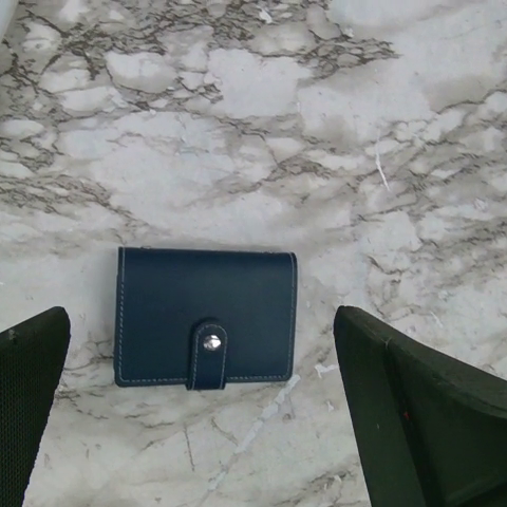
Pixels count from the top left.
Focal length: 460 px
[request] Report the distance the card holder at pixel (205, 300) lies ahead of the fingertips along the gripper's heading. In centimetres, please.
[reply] 6.7 cm.
